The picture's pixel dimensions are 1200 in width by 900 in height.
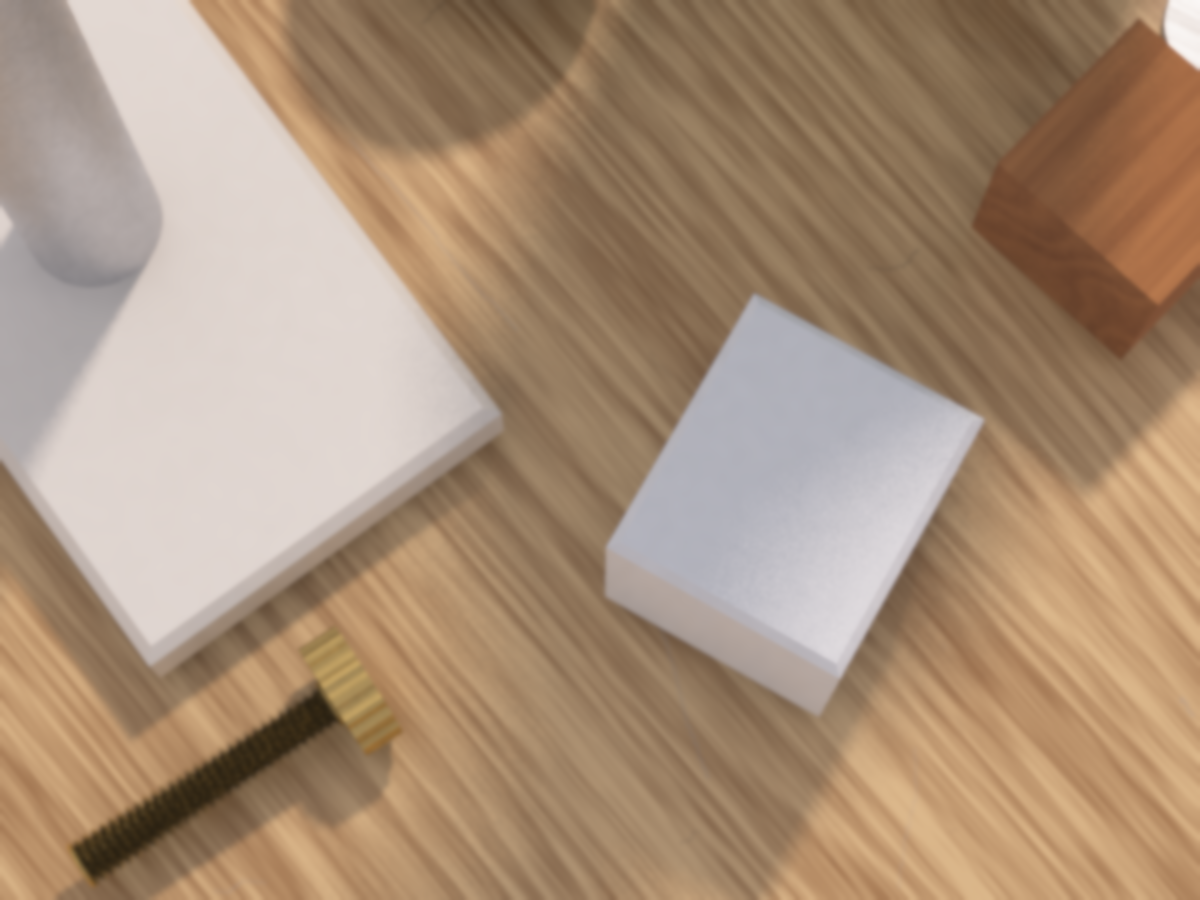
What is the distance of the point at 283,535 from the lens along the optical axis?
0.44 metres

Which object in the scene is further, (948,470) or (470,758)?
(470,758)

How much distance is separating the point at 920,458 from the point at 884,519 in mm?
10

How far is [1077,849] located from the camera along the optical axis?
0.44 meters

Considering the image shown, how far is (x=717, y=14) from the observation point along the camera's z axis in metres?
0.47

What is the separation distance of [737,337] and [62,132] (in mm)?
100

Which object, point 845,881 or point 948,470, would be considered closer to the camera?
point 948,470

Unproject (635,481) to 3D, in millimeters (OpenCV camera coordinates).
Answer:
(6, 5, 455)

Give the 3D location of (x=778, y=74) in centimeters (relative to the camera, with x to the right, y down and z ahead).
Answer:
(2.9, -6.1, 47.1)

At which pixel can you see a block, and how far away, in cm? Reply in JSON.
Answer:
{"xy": [1108, 192], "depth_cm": 43.3}

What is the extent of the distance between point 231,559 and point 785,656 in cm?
8.6

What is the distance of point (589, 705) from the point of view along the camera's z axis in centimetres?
44.7

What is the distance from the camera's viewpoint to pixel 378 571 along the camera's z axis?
452 mm

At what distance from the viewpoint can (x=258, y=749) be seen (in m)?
0.43

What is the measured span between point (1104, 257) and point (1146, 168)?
1.5 cm

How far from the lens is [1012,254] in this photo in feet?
1.51

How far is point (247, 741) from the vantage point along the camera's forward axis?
434 mm

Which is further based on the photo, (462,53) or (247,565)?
(462,53)
